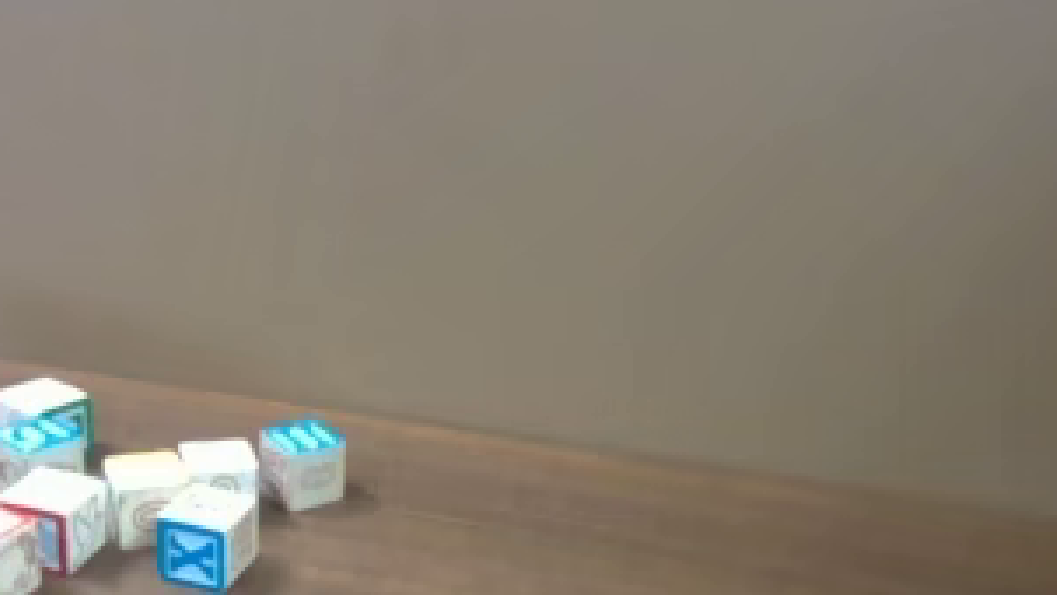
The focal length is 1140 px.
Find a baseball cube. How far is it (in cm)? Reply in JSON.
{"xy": [57, 498], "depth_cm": 45.1}
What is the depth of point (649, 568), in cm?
52.8
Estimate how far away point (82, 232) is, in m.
0.613
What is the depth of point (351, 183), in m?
0.593
